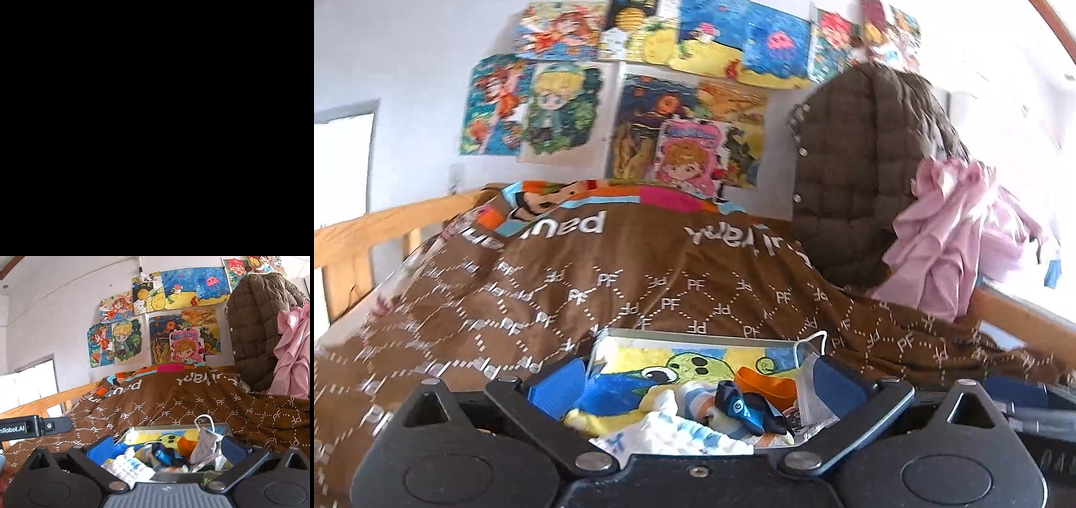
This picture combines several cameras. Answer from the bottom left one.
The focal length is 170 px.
**Question:** Which is further off, the brown quilted jacket at column 256, row 329 or the mask at column 205, row 447?
**Answer:** The brown quilted jacket.

**Question:** Can you tell how far the point at column 166, row 471 is from the camera?
**Answer:** 34 cm.

**Question:** How much distance separates the camera from the point at column 162, row 273?
**Answer:** 118 cm.

